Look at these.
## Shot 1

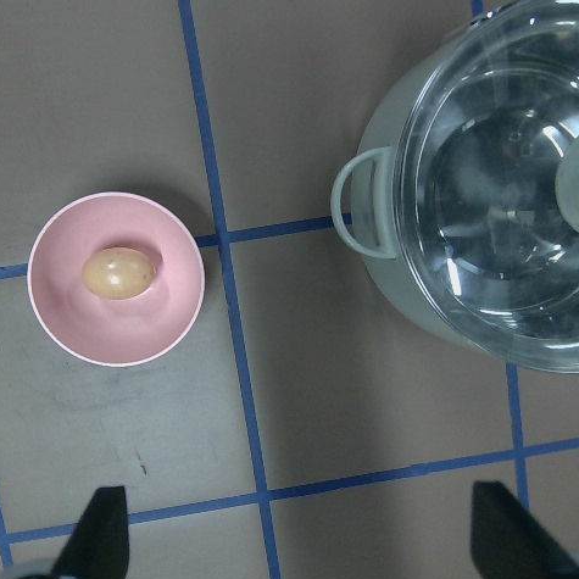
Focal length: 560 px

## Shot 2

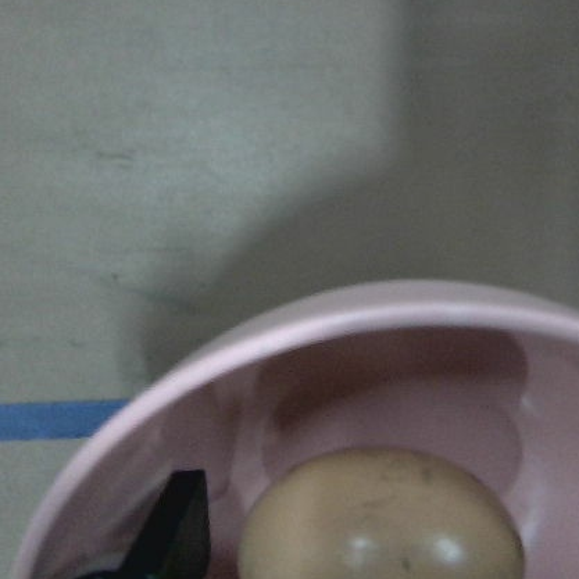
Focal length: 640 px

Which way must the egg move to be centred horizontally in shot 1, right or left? right
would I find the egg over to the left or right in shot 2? right
